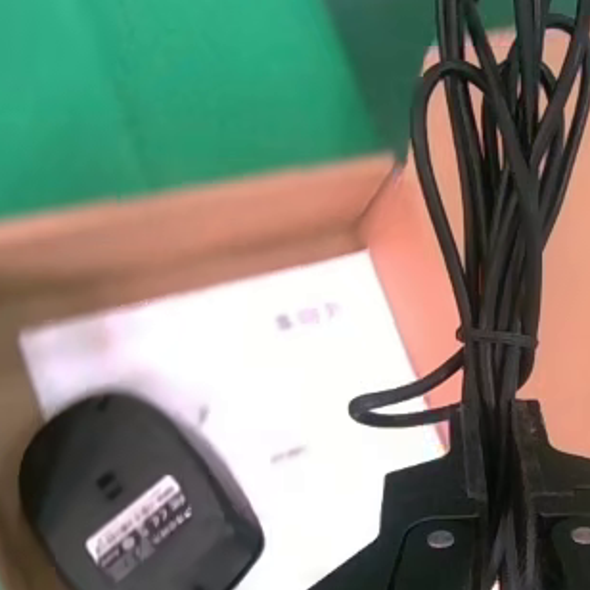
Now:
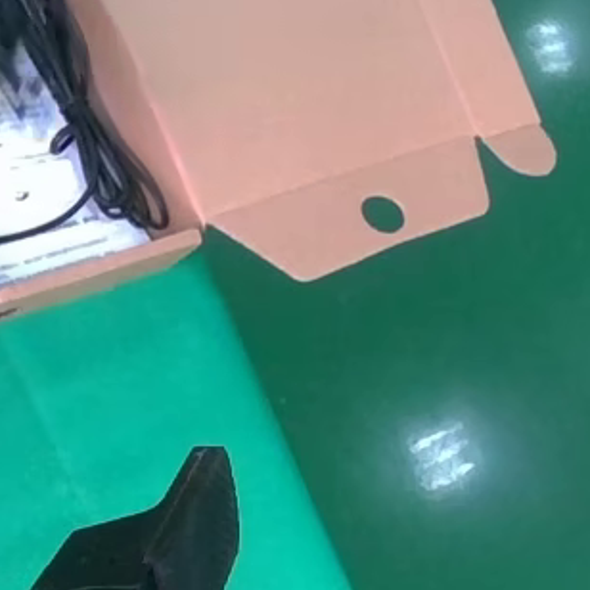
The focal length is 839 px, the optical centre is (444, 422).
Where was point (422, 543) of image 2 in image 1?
out of view
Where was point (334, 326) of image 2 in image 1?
out of view
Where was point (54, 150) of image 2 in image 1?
out of view
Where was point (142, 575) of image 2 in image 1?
on the gripper
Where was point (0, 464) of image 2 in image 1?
out of view
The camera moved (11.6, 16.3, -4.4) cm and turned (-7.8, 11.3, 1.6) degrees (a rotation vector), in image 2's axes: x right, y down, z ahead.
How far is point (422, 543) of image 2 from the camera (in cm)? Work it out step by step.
Same point in image 1: out of view, so can't triangulate
Estimated depth ≈ 49.3 cm
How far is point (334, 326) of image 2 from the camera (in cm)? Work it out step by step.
Same point in image 1: out of view, so can't triangulate
Estimated depth ≈ 48.2 cm
